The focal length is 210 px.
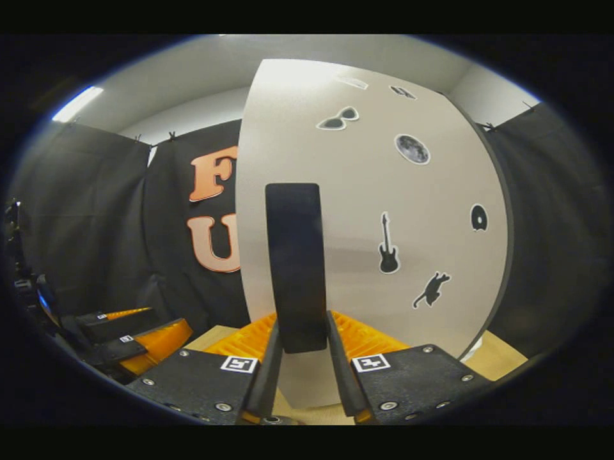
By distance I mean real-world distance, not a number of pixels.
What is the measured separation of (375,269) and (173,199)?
106.1 cm

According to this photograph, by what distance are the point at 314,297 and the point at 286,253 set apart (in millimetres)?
36

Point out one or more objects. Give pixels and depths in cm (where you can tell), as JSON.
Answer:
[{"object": "cat", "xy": [431, 290], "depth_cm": 16.7}, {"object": "guitar", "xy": [387, 246], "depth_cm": 17.2}, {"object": "pale cabinet door", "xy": [442, 211]}, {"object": "dark door handle", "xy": [295, 265], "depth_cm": 11.5}]

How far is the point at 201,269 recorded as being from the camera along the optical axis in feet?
2.79

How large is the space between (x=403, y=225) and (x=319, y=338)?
132mm

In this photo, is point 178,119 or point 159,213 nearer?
point 159,213

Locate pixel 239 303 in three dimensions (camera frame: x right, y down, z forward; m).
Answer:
(-0.305, 0.376, 0.831)

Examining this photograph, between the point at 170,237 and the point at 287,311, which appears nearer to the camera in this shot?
the point at 287,311

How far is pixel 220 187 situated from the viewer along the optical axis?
0.85 m

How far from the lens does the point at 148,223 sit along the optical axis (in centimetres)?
85.2

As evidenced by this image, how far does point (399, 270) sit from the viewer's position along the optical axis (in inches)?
6.71

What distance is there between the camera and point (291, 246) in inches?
4.52

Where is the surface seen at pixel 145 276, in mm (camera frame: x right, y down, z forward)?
(-794, 257, 743)

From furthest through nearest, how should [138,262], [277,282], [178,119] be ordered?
[178,119], [138,262], [277,282]

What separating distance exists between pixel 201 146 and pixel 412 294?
1.16m

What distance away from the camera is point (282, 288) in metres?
0.12

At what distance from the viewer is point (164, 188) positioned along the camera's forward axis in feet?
2.92

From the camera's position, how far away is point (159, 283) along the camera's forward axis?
78.2 centimetres
